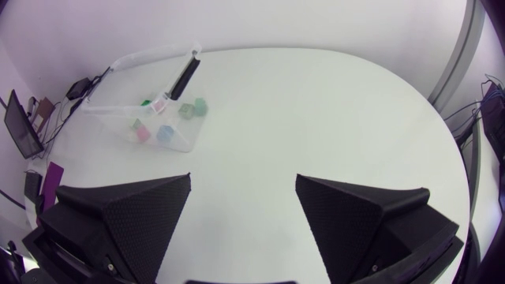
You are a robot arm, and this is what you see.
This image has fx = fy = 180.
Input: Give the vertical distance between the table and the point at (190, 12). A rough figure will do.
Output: It's 17 cm up.
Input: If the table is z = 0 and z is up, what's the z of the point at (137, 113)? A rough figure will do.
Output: Its height is 17 cm.
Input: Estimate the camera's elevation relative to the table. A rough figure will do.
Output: It's 32 cm up.
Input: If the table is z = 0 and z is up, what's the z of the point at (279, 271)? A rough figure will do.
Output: It's 0 cm up.
